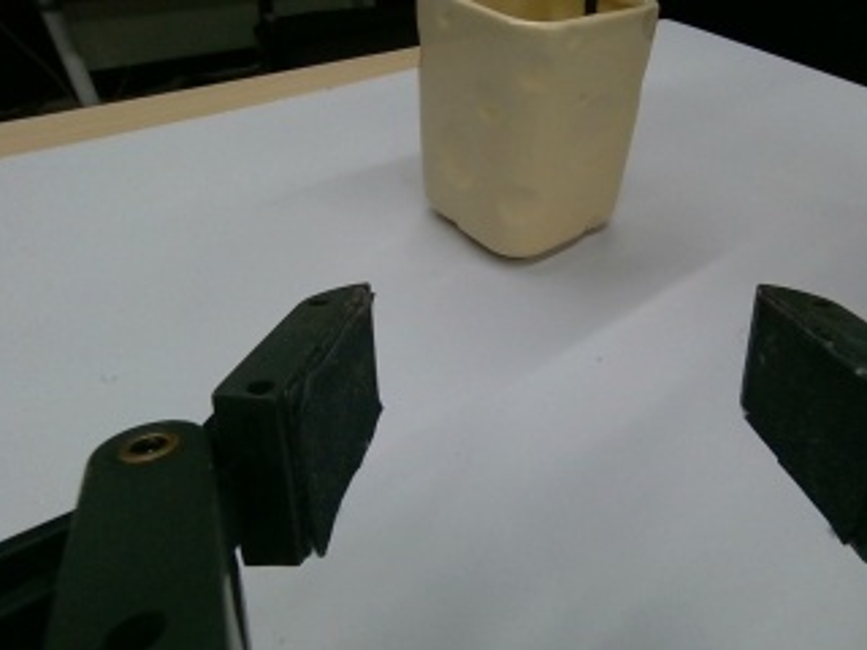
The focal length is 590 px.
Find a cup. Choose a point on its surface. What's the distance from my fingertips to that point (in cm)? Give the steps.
Where the fingertips would meet: pixel (575, 335), depth ≈ 11.2 cm
Cup: pixel (532, 63), depth ≈ 21.7 cm
Ahead = object depth − fingertip depth = 21.7 − 11.2 = 10.5 cm
Right of the fingertips ≈ -0.6 cm
Down from the fingertips ≈ -9.9 cm
Total distance = √(ahead² + right² + down²) = √(10.5² + (-0.6)² + (-9.9)²) = 14.4 cm
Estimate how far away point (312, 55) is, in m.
1.067
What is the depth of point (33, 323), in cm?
23.4
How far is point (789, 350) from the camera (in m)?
0.092
